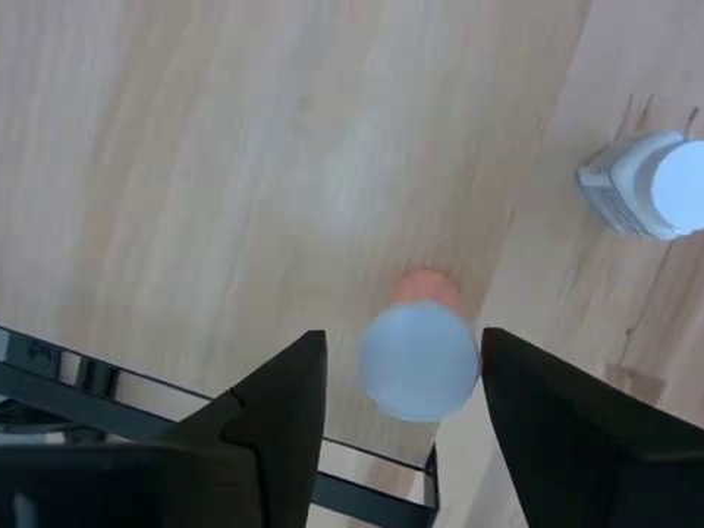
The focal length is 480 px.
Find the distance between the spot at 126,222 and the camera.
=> The distance from the camera to the spot at 126,222 comes out to 168 mm.
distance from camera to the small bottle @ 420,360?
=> The small bottle @ 420,360 is at a depth of 99 mm.
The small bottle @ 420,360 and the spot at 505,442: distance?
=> In the real scene, the small bottle @ 420,360 and the spot at 505,442 are separated by 23 mm, point to point.
